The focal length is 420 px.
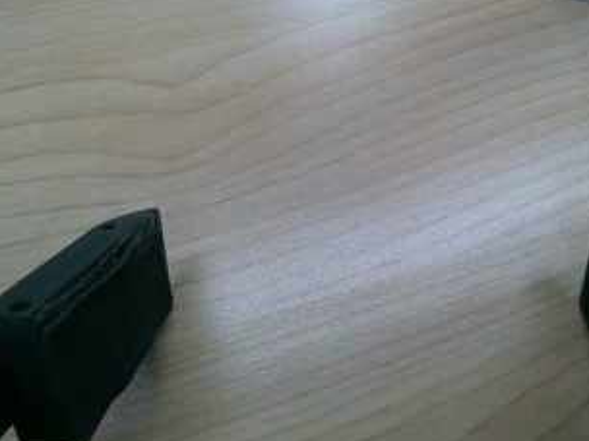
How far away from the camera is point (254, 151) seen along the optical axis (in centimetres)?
11.4

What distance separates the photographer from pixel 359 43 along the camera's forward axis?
12.7 centimetres

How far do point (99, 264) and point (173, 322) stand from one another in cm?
3.4

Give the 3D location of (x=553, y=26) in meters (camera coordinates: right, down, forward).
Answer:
(0.081, -0.061, 0.124)

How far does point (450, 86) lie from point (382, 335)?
7.4 centimetres

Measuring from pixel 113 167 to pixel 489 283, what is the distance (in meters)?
0.099

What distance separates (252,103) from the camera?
120mm

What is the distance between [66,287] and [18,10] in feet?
0.410

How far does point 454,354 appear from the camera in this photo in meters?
0.089

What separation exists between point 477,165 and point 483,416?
6.1 centimetres

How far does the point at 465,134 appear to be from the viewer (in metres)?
0.111

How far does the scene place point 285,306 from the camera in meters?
0.096

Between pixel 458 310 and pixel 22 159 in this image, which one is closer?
pixel 458 310

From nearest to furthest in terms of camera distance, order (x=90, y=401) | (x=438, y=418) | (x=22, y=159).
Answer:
(x=90, y=401)
(x=438, y=418)
(x=22, y=159)

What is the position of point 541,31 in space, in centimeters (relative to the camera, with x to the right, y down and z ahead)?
(7.7, -5.9, 12.4)

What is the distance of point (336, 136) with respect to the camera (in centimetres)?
11.4

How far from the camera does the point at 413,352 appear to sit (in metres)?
0.090

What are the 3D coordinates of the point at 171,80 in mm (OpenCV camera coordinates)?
(-36, -41, 126)

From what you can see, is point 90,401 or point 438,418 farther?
point 438,418

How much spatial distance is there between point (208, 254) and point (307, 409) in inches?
1.65

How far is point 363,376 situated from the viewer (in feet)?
0.291

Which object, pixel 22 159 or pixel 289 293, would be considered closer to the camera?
pixel 289 293

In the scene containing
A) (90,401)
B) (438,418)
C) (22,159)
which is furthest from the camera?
(22,159)
